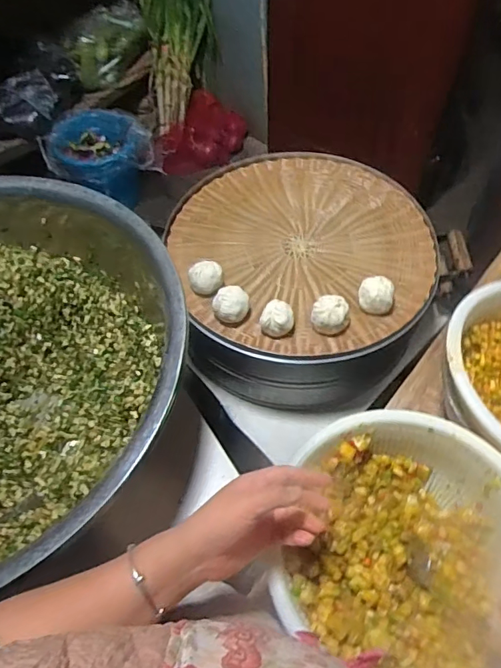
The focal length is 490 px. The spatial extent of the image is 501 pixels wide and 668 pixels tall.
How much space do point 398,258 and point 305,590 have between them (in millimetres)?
664

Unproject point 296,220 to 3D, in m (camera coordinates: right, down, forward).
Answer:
(0.096, -0.238, 1.026)

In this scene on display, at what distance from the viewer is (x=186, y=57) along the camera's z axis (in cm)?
208.8

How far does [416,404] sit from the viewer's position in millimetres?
742

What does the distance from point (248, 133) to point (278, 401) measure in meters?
1.808

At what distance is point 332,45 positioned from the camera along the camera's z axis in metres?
1.822

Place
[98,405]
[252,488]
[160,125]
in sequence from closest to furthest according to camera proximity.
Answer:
[252,488] → [98,405] → [160,125]

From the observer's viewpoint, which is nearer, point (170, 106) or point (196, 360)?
point (196, 360)

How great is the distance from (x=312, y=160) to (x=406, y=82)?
945 millimetres

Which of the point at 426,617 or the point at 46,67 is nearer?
the point at 426,617

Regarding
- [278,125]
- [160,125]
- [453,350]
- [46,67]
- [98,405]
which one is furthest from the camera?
[160,125]

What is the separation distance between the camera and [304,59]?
1.887m

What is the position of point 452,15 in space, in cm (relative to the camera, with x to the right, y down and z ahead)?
(65.1, -102.6, 157.6)

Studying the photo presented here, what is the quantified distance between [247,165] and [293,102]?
109.0cm

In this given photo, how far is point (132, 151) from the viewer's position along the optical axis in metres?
1.857

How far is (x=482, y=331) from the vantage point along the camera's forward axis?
2.314 ft

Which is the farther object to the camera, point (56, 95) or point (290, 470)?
point (56, 95)

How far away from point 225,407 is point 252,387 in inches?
3.49

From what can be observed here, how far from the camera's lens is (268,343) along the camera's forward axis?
869 millimetres

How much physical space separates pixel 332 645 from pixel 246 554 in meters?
0.128

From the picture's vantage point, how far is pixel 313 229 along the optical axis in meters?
1.017

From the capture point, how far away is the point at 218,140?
2.289 meters

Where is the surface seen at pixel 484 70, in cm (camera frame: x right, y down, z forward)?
(84.2, -95.0, 176.6)
